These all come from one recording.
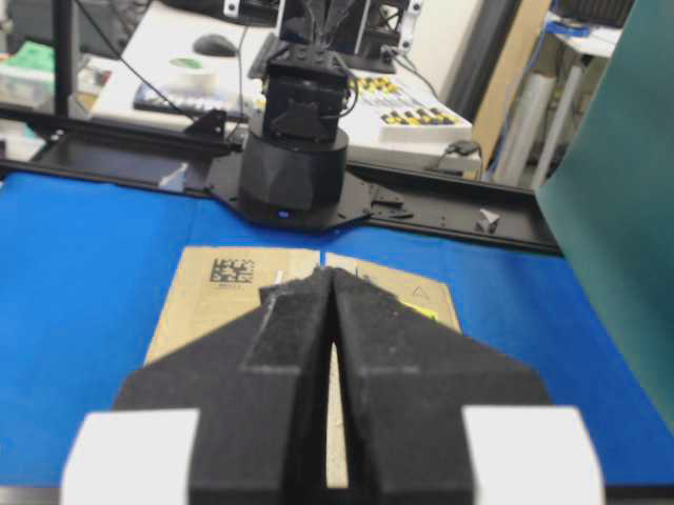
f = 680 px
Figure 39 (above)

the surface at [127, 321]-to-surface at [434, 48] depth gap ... 248.7 centimeters
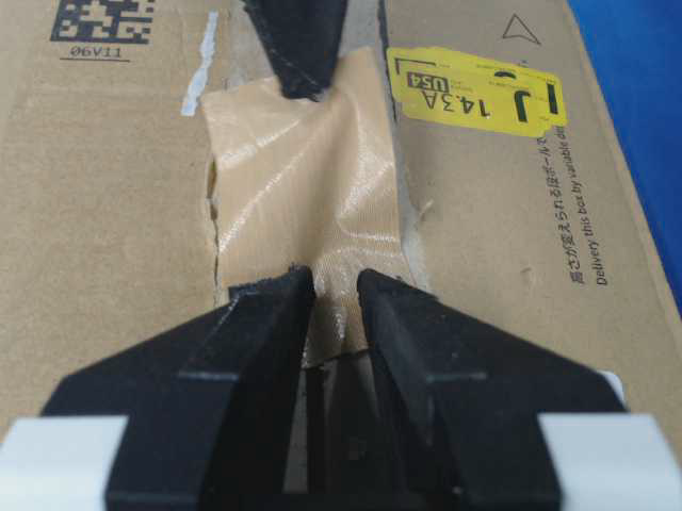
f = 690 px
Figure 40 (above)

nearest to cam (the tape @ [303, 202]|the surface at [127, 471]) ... the surface at [127, 471]
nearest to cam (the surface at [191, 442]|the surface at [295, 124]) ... the surface at [191, 442]
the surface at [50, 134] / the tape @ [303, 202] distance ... 8.2 centimeters
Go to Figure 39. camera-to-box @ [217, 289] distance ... 47.7 centimeters
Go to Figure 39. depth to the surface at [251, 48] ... 156.3 centimeters
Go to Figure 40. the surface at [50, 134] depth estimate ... 19.9 centimeters
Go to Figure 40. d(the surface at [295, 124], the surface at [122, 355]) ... 8.1 centimeters
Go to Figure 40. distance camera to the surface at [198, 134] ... 20.3 centimeters
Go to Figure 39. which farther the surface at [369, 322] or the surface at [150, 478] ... the surface at [369, 322]
